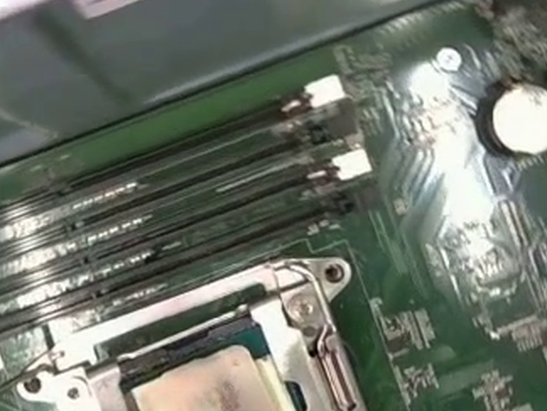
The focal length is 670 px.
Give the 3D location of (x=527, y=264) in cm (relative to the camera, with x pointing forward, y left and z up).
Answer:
(20.7, -7.4, -1.7)

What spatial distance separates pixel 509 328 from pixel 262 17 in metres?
0.124

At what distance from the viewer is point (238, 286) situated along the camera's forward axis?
0.640 ft

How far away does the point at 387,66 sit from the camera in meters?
0.199

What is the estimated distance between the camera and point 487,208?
0.204m

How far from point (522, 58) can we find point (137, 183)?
118mm

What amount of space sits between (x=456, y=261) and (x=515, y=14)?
74 mm

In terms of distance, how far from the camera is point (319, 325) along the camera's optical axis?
0.639 ft

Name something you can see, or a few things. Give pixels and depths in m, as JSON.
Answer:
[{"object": "green motherboard", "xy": [500, 286], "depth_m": 0.206}, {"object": "round silver battery", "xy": [524, 117], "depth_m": 0.198}, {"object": "grey case wall", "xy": [162, 31], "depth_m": 0.116}]

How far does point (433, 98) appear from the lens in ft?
0.660

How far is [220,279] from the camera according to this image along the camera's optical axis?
195mm

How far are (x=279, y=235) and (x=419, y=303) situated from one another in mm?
46

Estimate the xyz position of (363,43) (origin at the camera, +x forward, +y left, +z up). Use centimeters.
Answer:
(19.8, -2.6, 4.7)

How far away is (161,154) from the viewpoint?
0.191 m

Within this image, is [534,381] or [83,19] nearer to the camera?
[83,19]

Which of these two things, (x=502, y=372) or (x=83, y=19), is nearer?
(x=83, y=19)

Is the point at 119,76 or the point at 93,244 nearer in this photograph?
the point at 119,76

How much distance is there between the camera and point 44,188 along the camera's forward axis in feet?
0.615
